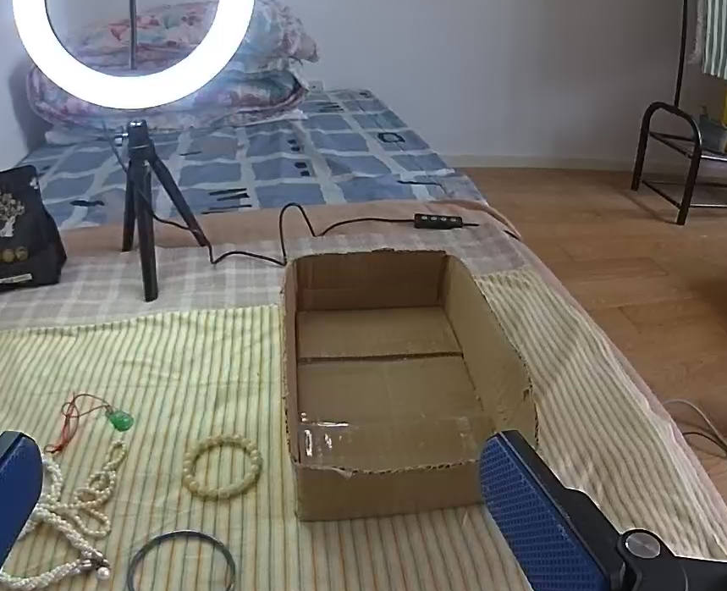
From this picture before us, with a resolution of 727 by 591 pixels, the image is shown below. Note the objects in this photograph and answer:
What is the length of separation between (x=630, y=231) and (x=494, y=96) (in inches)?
27.80

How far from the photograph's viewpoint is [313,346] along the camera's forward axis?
477 millimetres

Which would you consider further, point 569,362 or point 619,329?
point 619,329

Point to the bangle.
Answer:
(180, 577)

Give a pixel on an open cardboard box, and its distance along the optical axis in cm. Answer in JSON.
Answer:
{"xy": [407, 390], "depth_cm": 43.4}

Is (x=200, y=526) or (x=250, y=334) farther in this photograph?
(x=250, y=334)

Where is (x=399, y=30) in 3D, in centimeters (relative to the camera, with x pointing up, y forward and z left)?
(89.9, 163.2, -15.5)

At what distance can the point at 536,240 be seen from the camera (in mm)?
1453

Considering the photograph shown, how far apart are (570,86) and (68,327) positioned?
1.971 metres

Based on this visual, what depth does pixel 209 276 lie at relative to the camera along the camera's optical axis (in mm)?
590

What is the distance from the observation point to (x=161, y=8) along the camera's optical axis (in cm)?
109.8

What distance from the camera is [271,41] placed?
1.115 metres

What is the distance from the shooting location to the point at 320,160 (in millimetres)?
1009

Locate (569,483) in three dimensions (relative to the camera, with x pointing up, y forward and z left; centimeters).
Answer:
(-14.1, 36.1, -16.3)

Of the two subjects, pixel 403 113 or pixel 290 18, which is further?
pixel 403 113

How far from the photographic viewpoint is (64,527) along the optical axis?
288 millimetres

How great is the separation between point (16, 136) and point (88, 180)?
403 millimetres

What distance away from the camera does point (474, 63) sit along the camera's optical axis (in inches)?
68.52

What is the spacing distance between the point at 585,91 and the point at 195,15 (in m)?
1.522
